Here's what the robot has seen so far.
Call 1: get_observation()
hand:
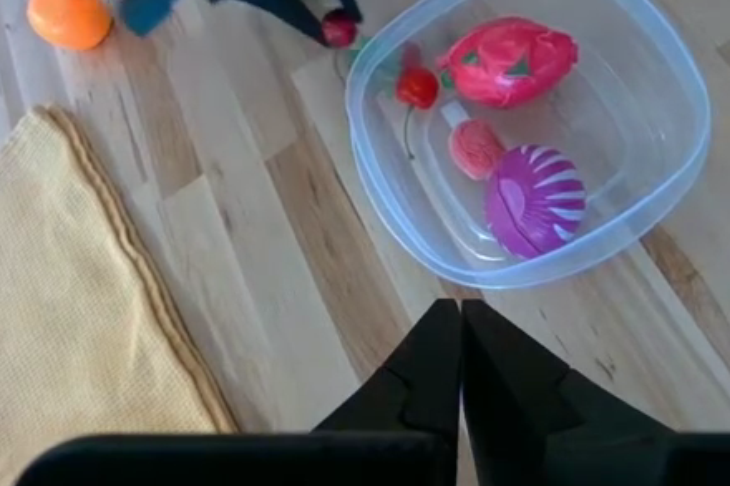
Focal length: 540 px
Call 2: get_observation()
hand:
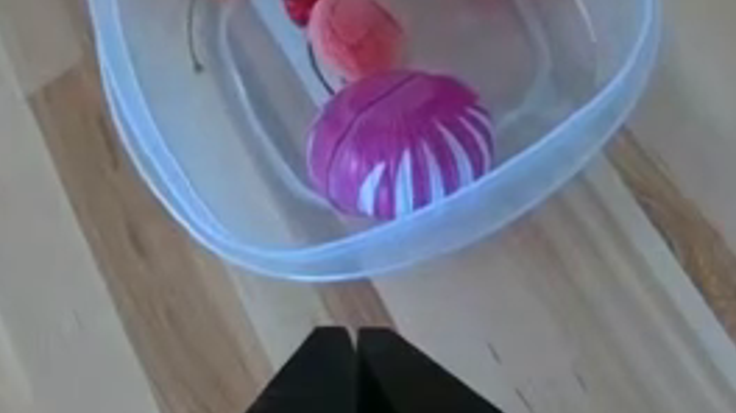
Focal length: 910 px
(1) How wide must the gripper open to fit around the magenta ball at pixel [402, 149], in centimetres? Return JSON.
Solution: {"result_cm": 5.6}
